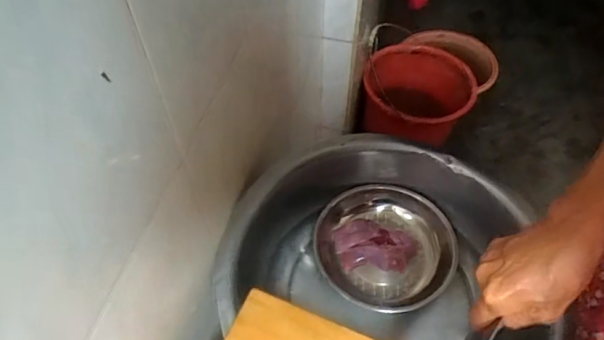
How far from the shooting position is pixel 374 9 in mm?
1695

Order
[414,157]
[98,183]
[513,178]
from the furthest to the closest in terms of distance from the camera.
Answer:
1. [513,178]
2. [98,183]
3. [414,157]

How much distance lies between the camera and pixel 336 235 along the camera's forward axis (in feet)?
2.30

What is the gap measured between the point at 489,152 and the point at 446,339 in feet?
3.48

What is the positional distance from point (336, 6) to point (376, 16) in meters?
0.82

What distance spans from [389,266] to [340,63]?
0.60m

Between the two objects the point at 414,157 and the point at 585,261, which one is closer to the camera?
the point at 585,261

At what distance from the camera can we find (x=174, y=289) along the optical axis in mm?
486

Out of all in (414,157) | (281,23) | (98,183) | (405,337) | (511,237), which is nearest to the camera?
(511,237)

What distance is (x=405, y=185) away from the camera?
70.4cm

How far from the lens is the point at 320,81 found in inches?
43.54

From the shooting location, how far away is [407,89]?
136.4 cm

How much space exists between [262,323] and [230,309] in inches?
1.96

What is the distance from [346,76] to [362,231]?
55.6 cm

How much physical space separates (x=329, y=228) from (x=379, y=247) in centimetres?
8.6

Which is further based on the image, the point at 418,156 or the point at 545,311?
the point at 418,156

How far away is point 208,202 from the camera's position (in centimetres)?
56.5

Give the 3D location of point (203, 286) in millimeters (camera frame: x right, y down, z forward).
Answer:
(-123, 144, 551)

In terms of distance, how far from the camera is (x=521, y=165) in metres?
1.50

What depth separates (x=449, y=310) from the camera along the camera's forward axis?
62.4 cm

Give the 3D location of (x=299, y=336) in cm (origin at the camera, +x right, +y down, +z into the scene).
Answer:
(-0.3, 18.9, 50.3)

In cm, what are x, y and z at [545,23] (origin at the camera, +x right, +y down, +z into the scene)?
(104.8, -63.2, 190.9)

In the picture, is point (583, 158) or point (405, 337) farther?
point (583, 158)
